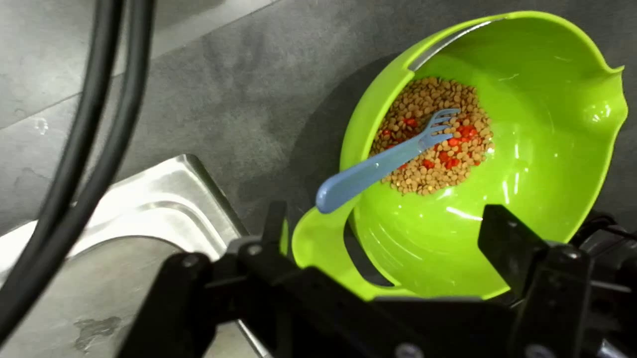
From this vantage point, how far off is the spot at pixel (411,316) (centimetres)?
8.8 cm

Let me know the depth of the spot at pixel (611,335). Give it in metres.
0.114 m

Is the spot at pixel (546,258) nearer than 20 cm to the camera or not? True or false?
True

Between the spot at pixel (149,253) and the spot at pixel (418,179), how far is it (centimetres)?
21.1 cm

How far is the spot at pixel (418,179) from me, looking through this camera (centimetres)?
29.5 cm

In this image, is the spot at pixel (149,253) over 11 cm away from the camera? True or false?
True

